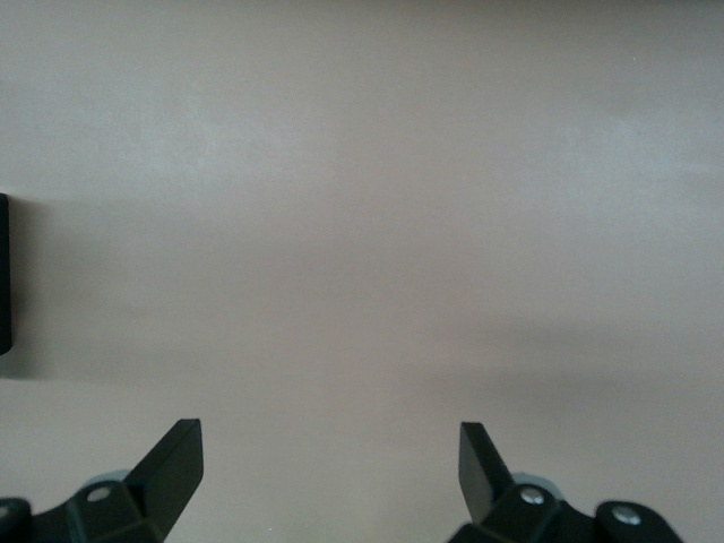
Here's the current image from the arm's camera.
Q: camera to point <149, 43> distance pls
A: 55.0 centimetres
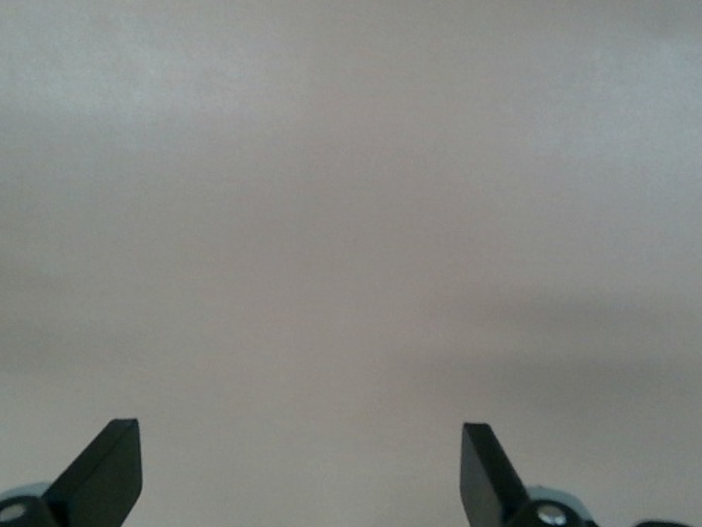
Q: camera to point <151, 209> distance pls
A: 57.8 centimetres
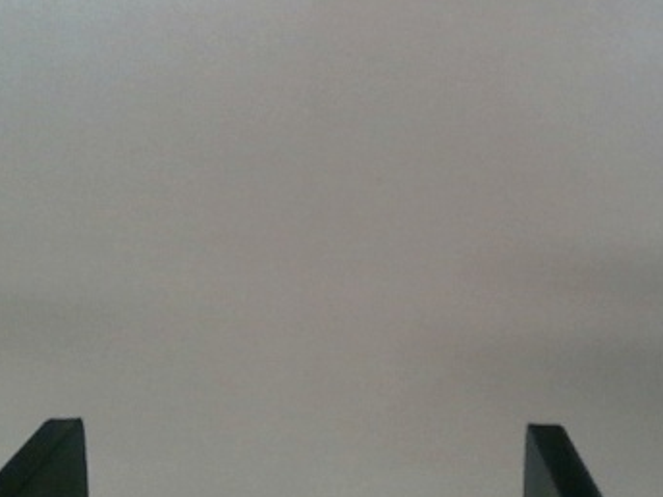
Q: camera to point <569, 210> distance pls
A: 58.2 centimetres
